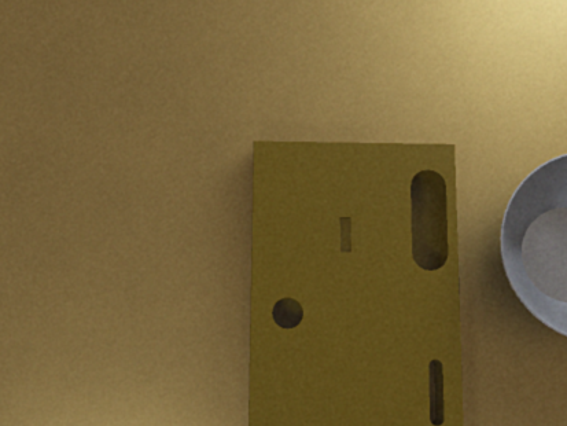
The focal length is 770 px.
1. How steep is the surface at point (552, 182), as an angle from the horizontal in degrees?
57
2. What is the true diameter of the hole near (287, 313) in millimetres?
20
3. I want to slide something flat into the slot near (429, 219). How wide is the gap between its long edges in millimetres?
24
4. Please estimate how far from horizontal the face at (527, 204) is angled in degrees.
54
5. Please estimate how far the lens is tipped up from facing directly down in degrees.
11
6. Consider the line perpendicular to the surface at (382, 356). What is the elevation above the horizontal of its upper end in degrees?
90
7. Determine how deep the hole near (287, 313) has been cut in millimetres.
17
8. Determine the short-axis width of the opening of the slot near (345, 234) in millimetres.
7
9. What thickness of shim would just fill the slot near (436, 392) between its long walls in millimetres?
9
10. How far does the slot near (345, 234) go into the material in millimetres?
4
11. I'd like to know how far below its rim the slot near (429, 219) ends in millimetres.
21
